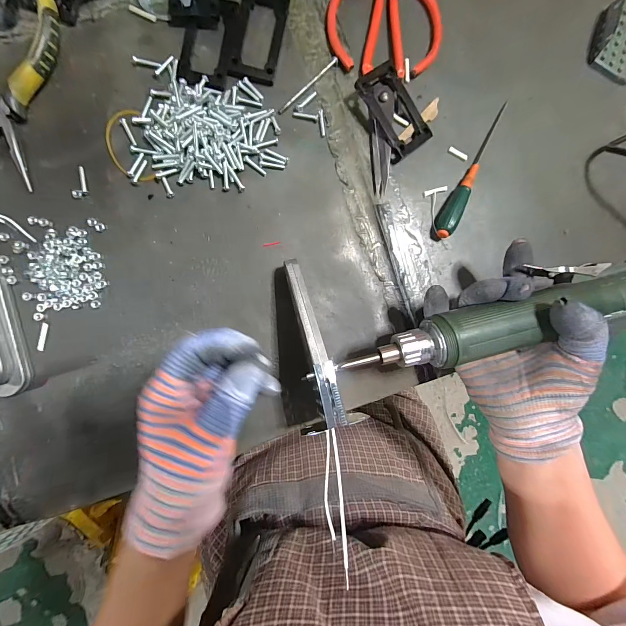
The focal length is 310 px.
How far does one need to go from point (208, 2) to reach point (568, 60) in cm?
34.8

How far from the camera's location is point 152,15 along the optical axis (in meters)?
0.269

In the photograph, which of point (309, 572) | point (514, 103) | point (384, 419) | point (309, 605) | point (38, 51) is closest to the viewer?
point (309, 605)

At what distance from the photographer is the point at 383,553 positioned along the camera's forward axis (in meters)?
0.205

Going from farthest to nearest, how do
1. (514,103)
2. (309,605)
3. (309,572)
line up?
(514,103), (309,572), (309,605)

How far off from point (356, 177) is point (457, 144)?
104 mm

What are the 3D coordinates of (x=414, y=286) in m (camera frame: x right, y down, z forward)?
(0.094, -0.025, 0.288)

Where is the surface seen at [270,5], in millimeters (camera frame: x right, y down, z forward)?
(-38, -278, 279)

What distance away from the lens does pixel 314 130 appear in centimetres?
28.2

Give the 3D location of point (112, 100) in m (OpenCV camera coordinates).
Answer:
(-0.172, -0.183, 0.265)

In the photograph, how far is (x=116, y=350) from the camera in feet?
0.864

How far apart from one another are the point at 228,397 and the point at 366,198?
211 millimetres

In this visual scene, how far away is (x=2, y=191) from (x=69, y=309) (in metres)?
0.112

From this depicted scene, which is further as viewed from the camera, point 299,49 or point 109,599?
point 299,49

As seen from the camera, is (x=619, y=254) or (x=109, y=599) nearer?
(x=109, y=599)

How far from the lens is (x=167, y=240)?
0.269 meters

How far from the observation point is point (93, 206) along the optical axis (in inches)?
10.38

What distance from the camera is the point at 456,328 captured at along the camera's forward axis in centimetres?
21.0

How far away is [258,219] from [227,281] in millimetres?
62

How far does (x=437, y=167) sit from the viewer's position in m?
0.295

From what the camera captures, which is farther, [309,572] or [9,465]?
[9,465]

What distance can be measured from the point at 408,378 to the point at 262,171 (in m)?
0.232

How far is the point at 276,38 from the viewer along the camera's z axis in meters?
0.280
